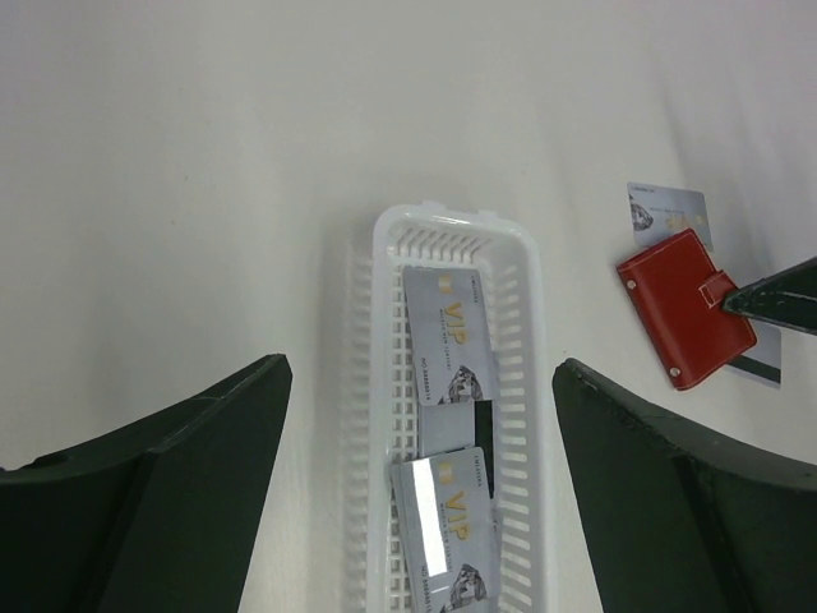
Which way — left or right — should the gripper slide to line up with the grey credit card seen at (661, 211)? Right.
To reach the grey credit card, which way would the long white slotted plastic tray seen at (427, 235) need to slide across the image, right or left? Right.
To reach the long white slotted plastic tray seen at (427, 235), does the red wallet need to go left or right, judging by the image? Left.
